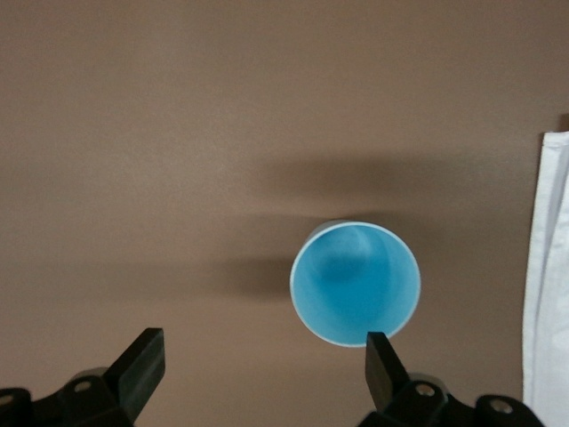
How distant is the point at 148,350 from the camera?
0.135m

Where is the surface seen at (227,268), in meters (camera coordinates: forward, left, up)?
(0.290, 0.050, -0.043)

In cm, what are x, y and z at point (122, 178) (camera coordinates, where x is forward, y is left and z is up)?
(28.2, 13.6, 3.2)

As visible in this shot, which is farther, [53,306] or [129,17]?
[53,306]

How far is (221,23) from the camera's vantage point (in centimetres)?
26.4

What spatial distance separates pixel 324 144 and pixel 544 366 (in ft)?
0.876

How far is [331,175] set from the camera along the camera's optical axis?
277 millimetres

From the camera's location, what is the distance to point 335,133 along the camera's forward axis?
0.273 m

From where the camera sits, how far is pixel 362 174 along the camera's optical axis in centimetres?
27.7

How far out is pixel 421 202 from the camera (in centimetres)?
27.8

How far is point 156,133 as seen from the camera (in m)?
0.276

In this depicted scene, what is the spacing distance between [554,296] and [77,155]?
411 mm

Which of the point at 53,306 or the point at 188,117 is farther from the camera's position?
the point at 53,306

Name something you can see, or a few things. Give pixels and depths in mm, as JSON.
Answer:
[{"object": "cup", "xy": [356, 283], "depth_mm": 280}]

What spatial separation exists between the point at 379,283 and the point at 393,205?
66mm

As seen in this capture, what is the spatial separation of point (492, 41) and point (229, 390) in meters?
0.358

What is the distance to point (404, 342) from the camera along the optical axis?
29.5cm
